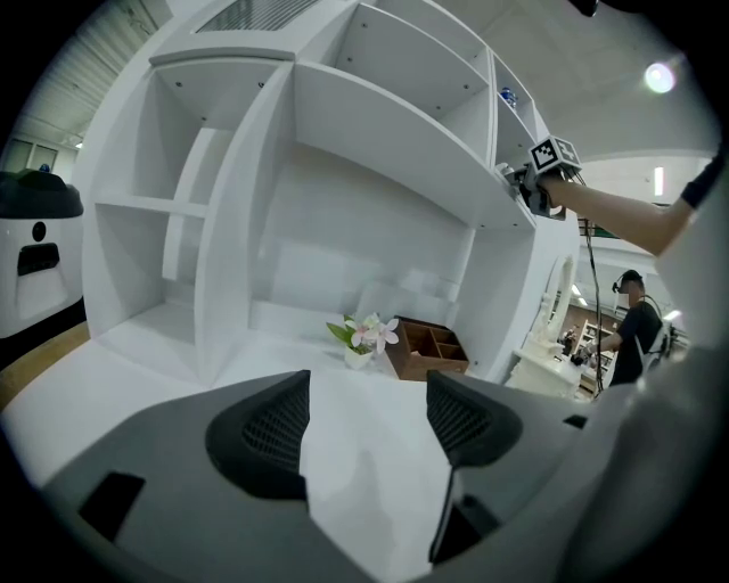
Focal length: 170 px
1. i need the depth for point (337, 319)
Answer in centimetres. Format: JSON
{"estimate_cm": 47.4}
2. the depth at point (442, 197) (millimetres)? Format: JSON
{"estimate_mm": 462}
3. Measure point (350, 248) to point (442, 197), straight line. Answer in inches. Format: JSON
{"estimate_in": 12.7}
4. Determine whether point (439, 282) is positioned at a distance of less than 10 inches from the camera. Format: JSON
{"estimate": false}
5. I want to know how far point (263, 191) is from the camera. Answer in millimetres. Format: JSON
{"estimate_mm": 277}
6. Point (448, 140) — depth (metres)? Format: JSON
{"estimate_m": 0.233}
